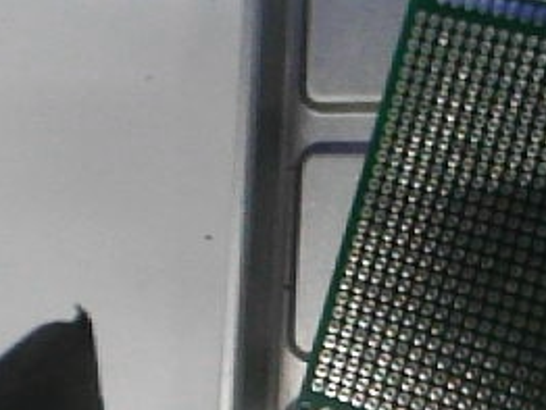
camera-to-point (205, 190) distance (inches):
7.8
point (213, 252)/point (28, 367) farther from lens:
point (213, 252)
point (307, 127) observed depth (inches):
7.4
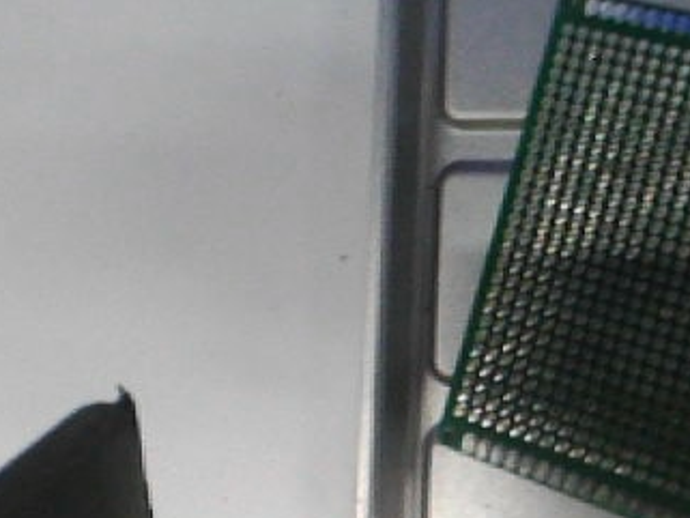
camera-to-point (654, 175) distance (inches):
6.5
point (467, 506)/point (74, 325) farther from lens:
point (74, 325)
point (235, 336) observed depth (inches):
7.9
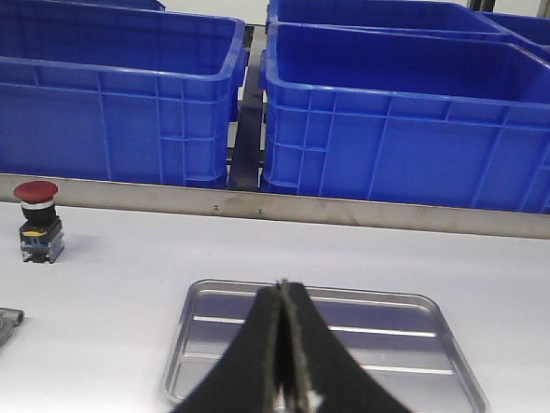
camera-to-point (265, 162) distance (inches):
23.8
point (120, 271)/point (351, 180) farther from lens:
point (351, 180)
point (121, 3) observed depth (inches):
77.8
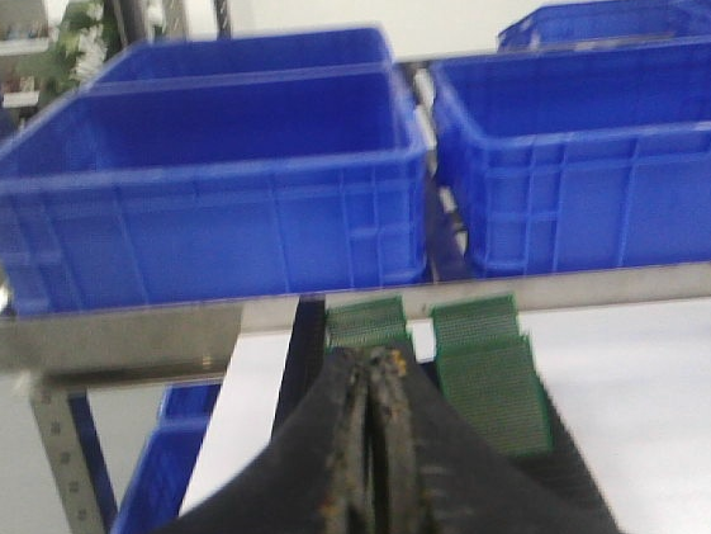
camera-to-point (89, 509) distance (inches):
34.3
point (660, 202)/point (451, 430) farther from lens:
point (660, 202)
point (633, 406) observed depth (inches):
18.8
